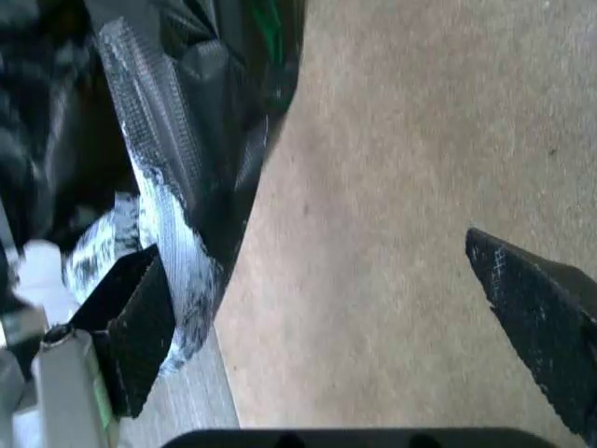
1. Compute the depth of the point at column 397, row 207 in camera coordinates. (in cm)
About 49.1 centimetres from the camera.
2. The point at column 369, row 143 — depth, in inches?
Its depth is about 20.4 inches.
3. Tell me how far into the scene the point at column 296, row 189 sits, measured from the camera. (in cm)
Maybe 61.8 centimetres.
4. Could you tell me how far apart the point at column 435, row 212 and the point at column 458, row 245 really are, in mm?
49 millimetres or so.
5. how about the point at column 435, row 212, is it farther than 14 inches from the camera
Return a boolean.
true
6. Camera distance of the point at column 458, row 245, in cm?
Maybe 43.8 centimetres.
